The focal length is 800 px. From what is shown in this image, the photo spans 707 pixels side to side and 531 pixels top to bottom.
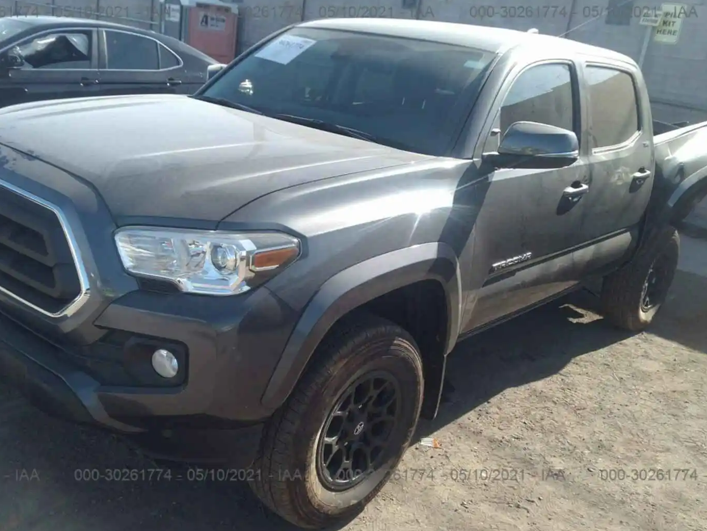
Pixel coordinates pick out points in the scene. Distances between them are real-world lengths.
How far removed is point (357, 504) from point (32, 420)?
1569 millimetres

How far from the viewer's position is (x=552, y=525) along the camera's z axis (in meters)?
3.42

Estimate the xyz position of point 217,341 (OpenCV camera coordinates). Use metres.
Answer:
(-0.42, 0.24, 2.45)

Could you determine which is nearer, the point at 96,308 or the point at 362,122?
the point at 96,308

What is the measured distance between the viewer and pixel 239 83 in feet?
13.9

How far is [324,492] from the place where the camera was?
9.94 ft

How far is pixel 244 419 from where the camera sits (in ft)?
8.56

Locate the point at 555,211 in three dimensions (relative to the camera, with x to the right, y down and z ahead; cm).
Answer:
(100, -27, 397)

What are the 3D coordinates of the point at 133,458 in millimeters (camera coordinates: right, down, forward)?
(-964, 846, 3434)

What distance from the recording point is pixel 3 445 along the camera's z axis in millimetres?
3396

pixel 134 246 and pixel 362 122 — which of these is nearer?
pixel 134 246

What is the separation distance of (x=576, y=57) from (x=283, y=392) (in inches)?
107

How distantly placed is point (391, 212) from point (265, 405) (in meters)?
0.85

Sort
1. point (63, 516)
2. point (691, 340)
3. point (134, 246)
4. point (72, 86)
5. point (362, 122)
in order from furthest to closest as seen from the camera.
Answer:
point (72, 86) > point (691, 340) > point (362, 122) > point (63, 516) > point (134, 246)

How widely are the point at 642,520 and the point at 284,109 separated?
251cm

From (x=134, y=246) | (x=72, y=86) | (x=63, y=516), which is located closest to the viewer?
(x=134, y=246)

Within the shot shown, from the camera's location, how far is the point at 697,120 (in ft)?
31.1

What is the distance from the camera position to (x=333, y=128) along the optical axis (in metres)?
3.63

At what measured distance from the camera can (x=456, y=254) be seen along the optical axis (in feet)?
10.7

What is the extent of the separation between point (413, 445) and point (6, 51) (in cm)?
630

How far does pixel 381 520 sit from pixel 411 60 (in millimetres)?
2116

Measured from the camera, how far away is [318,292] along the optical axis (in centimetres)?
265

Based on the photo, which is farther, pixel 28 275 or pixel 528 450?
pixel 528 450
